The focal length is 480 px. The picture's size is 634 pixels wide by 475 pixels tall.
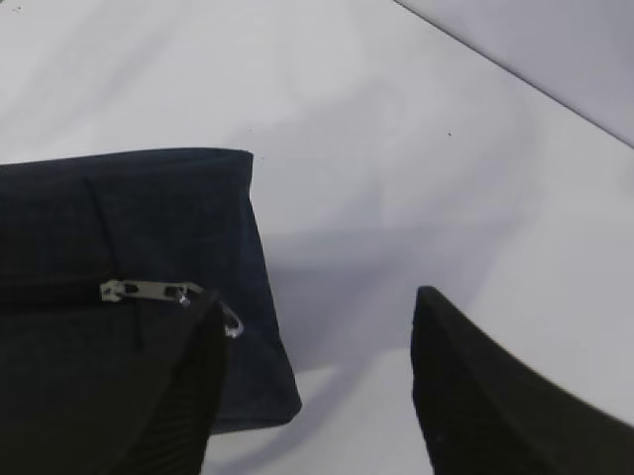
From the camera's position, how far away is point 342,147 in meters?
0.373

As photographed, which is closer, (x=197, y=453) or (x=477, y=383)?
(x=477, y=383)

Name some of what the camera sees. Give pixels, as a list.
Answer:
- ring (231, 323)

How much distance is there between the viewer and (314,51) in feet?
1.388

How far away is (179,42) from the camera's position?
48.6 cm

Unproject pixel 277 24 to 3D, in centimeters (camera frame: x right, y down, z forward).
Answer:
(-3.8, -18.1, 45.1)

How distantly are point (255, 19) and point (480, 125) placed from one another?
0.817ft

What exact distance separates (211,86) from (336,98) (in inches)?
5.05

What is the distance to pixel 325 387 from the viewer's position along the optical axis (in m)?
0.305

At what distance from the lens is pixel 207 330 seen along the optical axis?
0.336 feet

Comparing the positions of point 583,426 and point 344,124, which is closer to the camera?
point 583,426

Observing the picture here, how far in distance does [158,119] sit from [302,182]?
17.2 cm

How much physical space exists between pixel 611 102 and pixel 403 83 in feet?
0.462

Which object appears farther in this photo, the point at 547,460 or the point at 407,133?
the point at 407,133

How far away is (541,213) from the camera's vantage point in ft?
0.970

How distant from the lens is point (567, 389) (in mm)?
255

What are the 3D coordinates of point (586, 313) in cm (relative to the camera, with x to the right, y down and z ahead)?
(14.5, 5.1, 26.5)

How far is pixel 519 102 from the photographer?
0.330 meters
